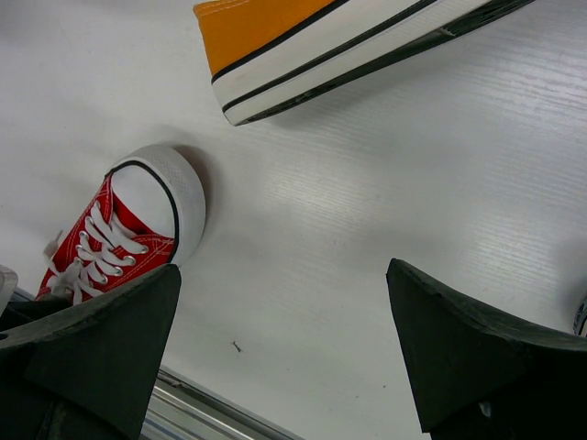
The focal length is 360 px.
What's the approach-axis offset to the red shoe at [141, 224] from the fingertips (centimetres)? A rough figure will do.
9

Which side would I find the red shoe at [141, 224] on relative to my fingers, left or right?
left

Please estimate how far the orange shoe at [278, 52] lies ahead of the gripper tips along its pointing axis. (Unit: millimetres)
85

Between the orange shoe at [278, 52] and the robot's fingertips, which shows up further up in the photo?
the orange shoe at [278, 52]

